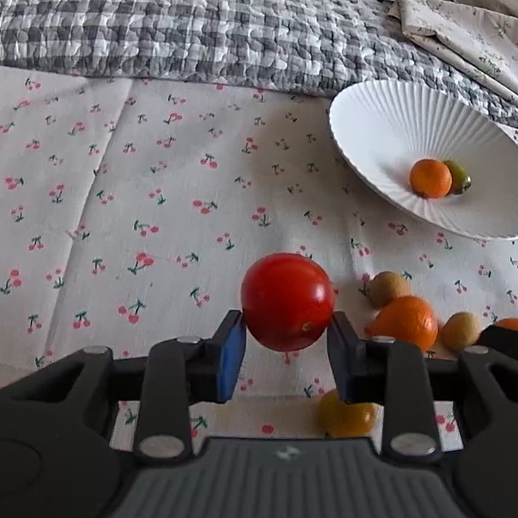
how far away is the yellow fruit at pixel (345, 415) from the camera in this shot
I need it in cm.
20.4 centimetres
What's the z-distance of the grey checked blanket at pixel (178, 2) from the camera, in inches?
15.9 inches
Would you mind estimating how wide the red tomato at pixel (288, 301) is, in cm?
3.1 centimetres
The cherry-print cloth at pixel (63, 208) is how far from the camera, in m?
0.277 metres
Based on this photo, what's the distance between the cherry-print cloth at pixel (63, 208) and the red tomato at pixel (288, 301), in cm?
21.7 centimetres
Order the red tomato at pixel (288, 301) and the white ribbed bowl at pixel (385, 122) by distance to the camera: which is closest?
The red tomato
